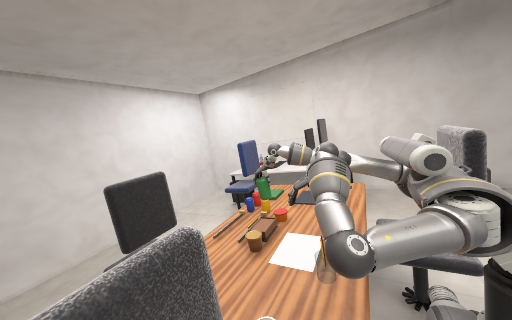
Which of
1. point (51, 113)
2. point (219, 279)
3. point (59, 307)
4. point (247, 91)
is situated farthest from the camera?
point (247, 91)

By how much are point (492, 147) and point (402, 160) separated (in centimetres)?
356.5

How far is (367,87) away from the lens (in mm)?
3209

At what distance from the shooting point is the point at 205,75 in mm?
3727

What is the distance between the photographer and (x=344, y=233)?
388 mm

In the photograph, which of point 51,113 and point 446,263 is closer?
point 446,263

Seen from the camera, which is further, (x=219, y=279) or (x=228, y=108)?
(x=228, y=108)

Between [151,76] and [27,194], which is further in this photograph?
[151,76]

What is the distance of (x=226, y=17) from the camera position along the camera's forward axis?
81.39 inches

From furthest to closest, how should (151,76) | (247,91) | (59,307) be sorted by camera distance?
(247,91), (151,76), (59,307)

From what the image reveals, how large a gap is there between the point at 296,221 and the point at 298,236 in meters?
0.190

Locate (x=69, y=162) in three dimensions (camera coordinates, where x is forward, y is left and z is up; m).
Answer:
(2.740, 2.712, -0.036)

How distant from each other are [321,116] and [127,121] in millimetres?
3640

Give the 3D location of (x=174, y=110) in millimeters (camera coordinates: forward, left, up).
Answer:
(4350, 1881, 1143)

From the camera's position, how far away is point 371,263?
356mm

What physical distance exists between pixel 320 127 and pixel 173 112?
10.664ft

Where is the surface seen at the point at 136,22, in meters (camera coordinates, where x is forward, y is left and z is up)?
(1.890, 1.199, 1.379)

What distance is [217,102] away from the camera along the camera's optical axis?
15.683 feet

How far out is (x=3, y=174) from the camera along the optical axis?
2235mm

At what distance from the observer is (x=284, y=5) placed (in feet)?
6.704

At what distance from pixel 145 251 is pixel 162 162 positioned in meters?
4.082

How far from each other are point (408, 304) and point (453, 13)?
11.959ft

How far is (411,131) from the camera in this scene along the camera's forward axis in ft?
10.001
